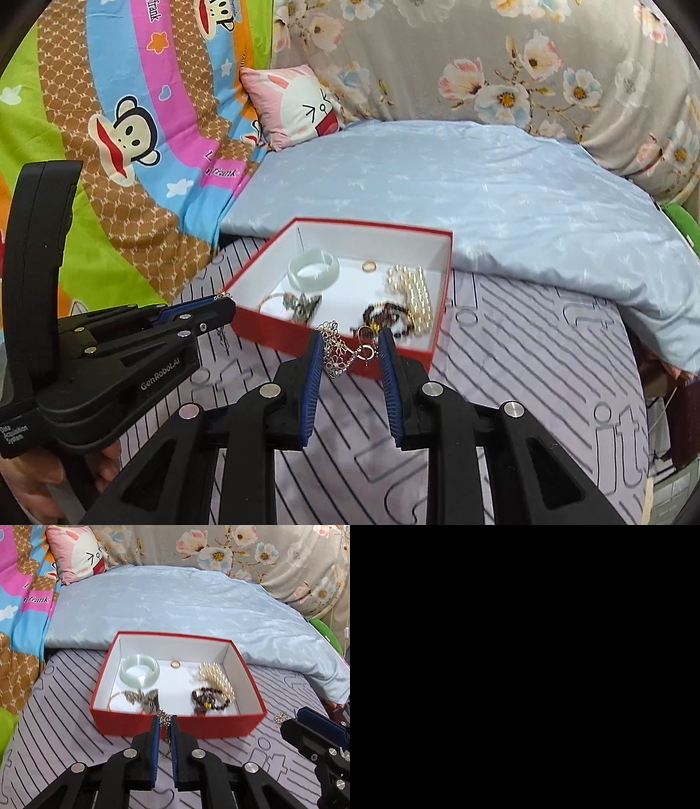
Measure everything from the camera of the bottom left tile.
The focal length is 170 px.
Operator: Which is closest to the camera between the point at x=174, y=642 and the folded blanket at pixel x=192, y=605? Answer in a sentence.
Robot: Between the point at x=174, y=642 and the folded blanket at pixel x=192, y=605, the one more in the foreground is the point at x=174, y=642.
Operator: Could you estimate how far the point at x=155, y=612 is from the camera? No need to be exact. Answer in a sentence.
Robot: The camera is separated from the point at x=155, y=612 by 0.45m.
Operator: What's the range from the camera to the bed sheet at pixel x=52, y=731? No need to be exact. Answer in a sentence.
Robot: Relative to the camera, the bed sheet at pixel x=52, y=731 sits at a depth of 0.20m.
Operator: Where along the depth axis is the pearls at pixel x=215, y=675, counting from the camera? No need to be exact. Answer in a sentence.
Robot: The estimated depth of the pearls at pixel x=215, y=675 from the camera is 0.31m.
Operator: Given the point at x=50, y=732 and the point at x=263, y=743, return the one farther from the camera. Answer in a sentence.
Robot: Of the point at x=50, y=732 and the point at x=263, y=743, the more distant from the viewpoint is the point at x=263, y=743.
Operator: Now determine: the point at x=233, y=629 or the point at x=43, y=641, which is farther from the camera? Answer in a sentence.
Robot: Comparing the point at x=43, y=641 and the point at x=233, y=629, the more distant object is the point at x=233, y=629.
